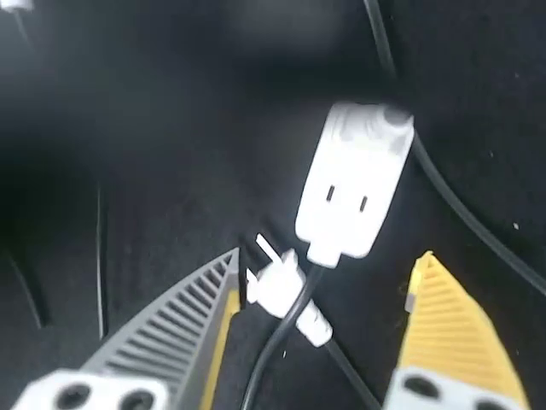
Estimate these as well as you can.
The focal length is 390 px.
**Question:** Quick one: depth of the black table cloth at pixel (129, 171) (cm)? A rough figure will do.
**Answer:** 16 cm, roughly.

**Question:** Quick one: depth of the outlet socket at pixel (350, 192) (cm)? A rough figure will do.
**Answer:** 13 cm, roughly.

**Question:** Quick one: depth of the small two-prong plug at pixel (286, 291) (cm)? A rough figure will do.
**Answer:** 15 cm, roughly.

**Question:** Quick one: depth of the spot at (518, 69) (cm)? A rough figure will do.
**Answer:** 14 cm, roughly.

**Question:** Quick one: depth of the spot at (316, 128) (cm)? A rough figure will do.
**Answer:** 15 cm, roughly.

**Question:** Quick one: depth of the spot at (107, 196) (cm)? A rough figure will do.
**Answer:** 16 cm, roughly.

